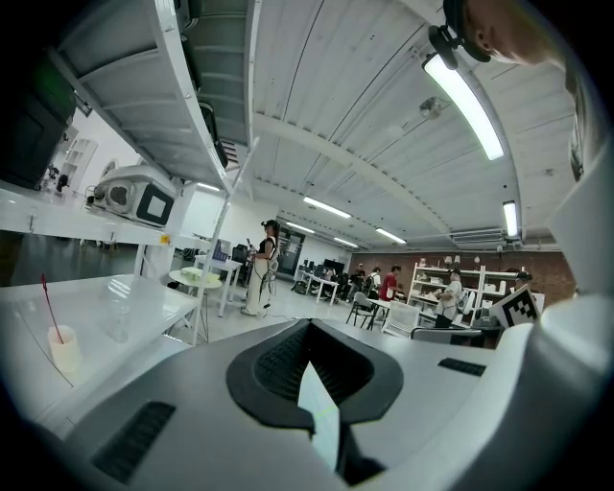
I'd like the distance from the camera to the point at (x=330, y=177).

2.75 m

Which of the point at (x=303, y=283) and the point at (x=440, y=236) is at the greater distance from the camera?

the point at (x=303, y=283)

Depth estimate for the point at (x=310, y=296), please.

4.63 m

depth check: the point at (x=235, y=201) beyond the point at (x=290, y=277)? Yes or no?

no

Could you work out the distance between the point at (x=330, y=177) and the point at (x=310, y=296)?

3.62 m

